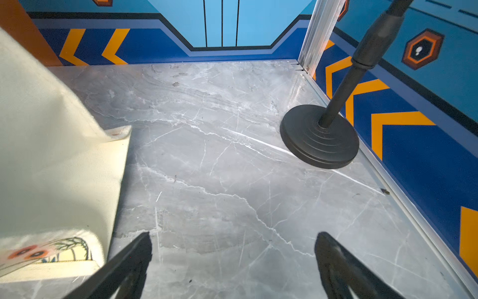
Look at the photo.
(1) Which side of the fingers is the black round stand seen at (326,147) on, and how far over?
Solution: right by 12.5 cm
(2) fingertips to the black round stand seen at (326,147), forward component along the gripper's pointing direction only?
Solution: 14.4 cm
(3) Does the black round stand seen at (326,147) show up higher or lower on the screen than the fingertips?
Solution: higher
